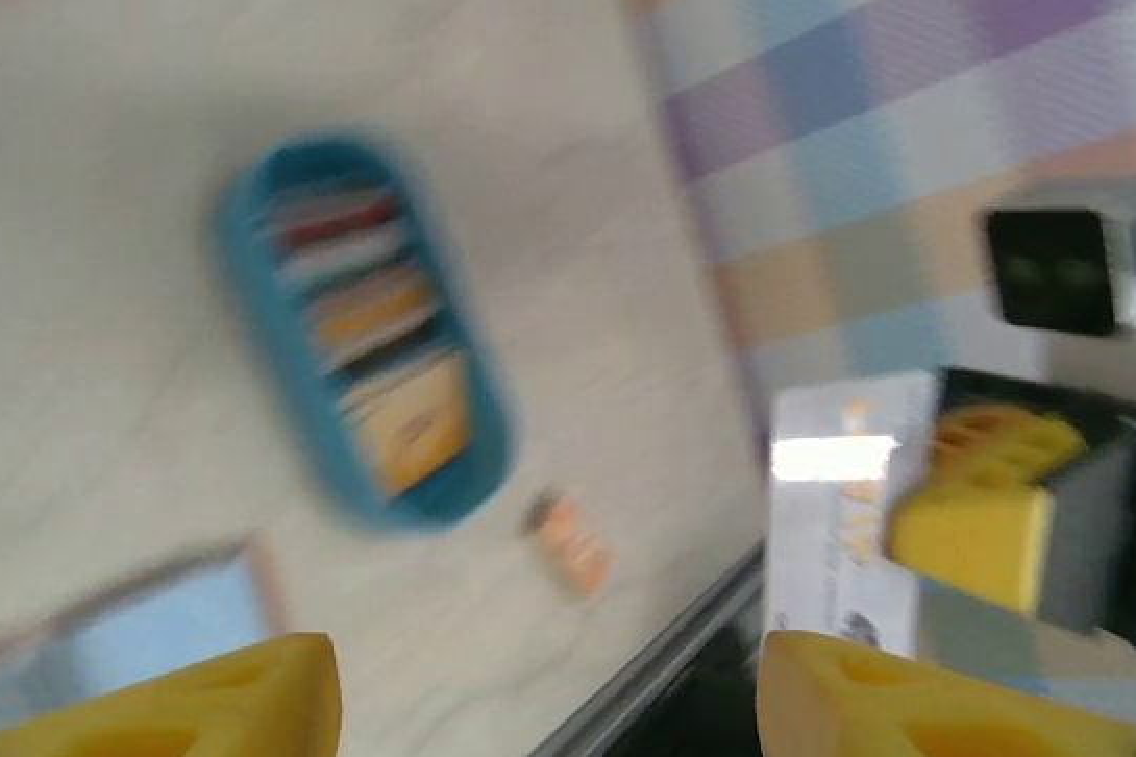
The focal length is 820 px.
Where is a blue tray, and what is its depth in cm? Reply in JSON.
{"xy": [328, 159], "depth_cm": 38.5}
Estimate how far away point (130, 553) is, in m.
0.307
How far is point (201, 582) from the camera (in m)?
0.315
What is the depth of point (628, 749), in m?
0.501
